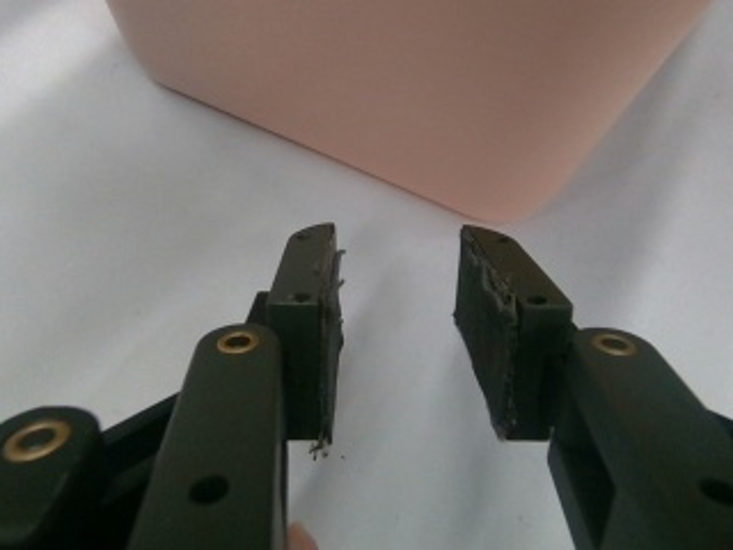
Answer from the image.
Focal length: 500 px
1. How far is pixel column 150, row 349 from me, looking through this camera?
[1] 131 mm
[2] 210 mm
[1] 131 mm
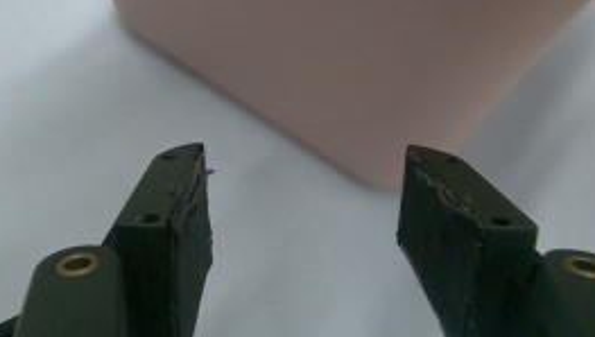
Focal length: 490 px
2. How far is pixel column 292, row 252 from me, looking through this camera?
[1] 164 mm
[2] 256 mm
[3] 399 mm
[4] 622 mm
[1] 164 mm
